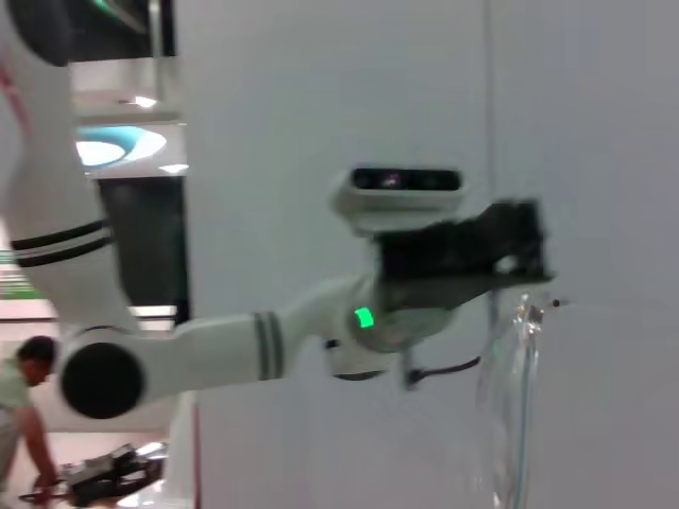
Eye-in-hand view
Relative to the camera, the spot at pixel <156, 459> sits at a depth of 265.0 cm.
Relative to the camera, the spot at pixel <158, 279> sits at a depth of 458.8 cm.
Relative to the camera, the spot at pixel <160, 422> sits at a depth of 346.7 cm.
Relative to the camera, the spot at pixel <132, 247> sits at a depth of 461.2 cm.
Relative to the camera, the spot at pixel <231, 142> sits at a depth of 78.8 cm.
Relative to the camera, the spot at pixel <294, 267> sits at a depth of 78.4 cm.
